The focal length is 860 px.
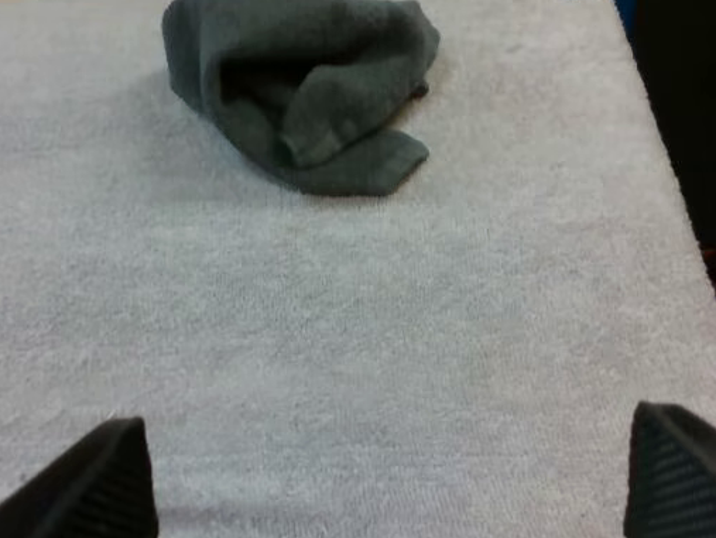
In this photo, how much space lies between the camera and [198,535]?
0.350 meters

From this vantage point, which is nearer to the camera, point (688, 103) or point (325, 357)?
point (325, 357)

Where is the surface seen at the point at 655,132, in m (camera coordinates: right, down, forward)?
(0.175, -0.080, 0.513)

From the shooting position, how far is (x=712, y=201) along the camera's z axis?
3.900 ft

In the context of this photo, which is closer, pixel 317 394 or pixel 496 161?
pixel 317 394

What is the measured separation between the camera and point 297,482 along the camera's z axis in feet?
1.193

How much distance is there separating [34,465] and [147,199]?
0.581 feet

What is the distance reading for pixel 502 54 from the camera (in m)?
0.579

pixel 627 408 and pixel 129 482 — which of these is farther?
pixel 627 408

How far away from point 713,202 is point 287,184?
0.867 m

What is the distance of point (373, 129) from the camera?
0.518 metres

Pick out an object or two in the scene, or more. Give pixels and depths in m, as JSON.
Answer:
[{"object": "crumpled towel", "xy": [302, 84], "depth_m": 0.491}]

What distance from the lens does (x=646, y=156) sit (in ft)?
1.629

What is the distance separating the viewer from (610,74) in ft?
1.818

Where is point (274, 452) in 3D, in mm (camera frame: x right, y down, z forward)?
(-36, 81, 375)

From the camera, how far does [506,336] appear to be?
41.1cm

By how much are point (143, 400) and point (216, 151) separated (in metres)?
0.185

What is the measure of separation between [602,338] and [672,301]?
1.69 inches
